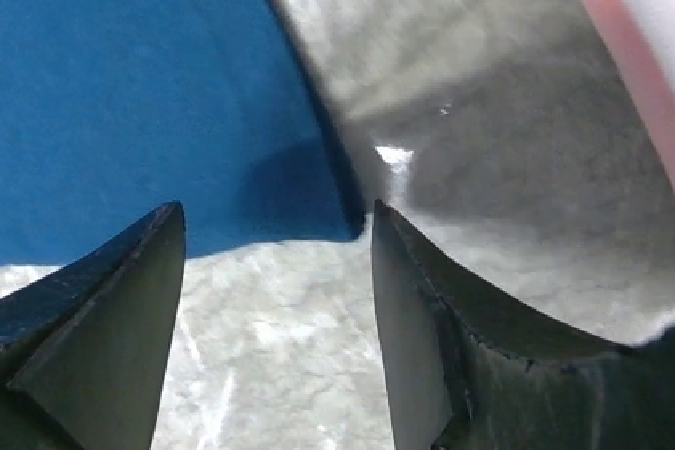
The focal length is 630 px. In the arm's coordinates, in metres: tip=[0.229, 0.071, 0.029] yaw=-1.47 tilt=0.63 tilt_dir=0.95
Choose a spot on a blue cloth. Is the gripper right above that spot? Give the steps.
Blue cloth: pixel (31, 47)
Where the gripper would land: (315, 180)
Gap right in the picture ≈ -0.098 m
Gap up in the picture ≈ 0.021 m
Picture right, in the arm's axes = (cos(yaw), sin(yaw)) = (cos(-1.47), sin(-1.47)) = (0.101, -0.995)
Picture up, in the arm's axes = (-sin(yaw), cos(yaw)) = (0.995, 0.101)
Move = gap right · picture right + gap up · picture up = -0.098 · (0.101, -0.995) + 0.021 · (0.995, 0.101) = (0.011, 0.100) m
Target = tip + move = (0.229, 0.071) + (0.011, 0.100) = (0.240, 0.171) m
Length of the move = √(0.011² + 0.100²) = 0.101 m
Lined up (within 0.02 m)? 0.101 ≥ 0.02, so no
